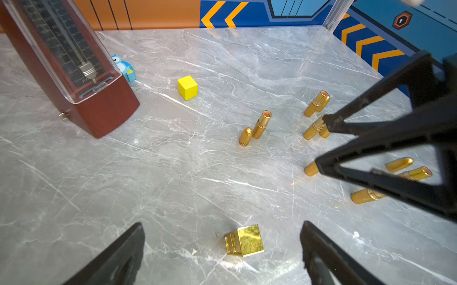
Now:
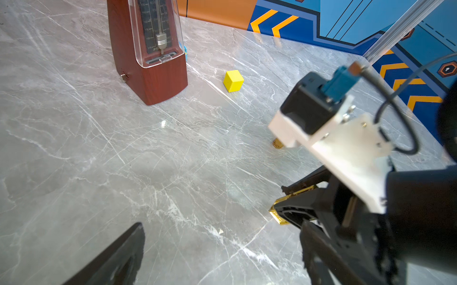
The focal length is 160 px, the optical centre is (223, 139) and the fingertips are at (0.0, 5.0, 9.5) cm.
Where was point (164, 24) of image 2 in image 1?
[85, 52]
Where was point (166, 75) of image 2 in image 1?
[107, 103]
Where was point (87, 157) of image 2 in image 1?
[35, 214]
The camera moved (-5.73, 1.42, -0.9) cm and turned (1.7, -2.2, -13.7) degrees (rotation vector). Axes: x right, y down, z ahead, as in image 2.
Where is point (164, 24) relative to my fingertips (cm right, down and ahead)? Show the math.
Match in image 1: (85, 52)
Lens distortion: small
Corrected for the turn = (85, 52) rotated by (-1.7, 2.2, 13.7) degrees = (120, 32)
Disparity in x = 120 − 164 = -44 px
Pixels from centre = 120 − 223 = -103 px
Depth = (focal length × move right − pixels from centre × move ahead) ÷ disparity = (160 × (-5.73) − (-103) × (-0.9)) ÷ (-44) = (-916.8 − 92.7) ÷ (-44) = -1009.5 ÷ (-44) = 22.9 cm
Right of the camera ≈ -8.5 cm
Down from the camera ≈ -15.3 cm
From the fingertips = (right, down, depth) − fingertips = (-8.5, -15.3, 22.9) − (0.0, 5.0, 9.5) = (-8.5, -20.3, 13.4) cm
Between the fingers? no
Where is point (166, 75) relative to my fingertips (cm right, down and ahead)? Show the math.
Match in image 1: (107, 103)
Lens distortion: small
Corrected for the turn = (107, 103) rotated by (-1.7, 2.2, 13.7) degrees = (128, 84)
Disparity in x = 128 − 166 = -38 px
Pixels from centre = 128 − 223 = -95 px
Depth = (focal length × move right − pixels from centre × move ahead) ÷ disparity = (160 × (-5.73) − (-95) × (-0.9)) ÷ (-38) = (-916.8 − 85.5) ÷ (-38) = -1002.3 ÷ (-38) = 26.4 cm
Right of the camera ≈ -9.3 cm
Down from the camera ≈ -9.9 cm
From the fingertips = (right, down, depth) − fingertips = (-9.3, -9.9, 26.4) − (0.0, 5.0, 9.5) = (-9.3, -14.9, 16.9) cm
Between the fingers? no
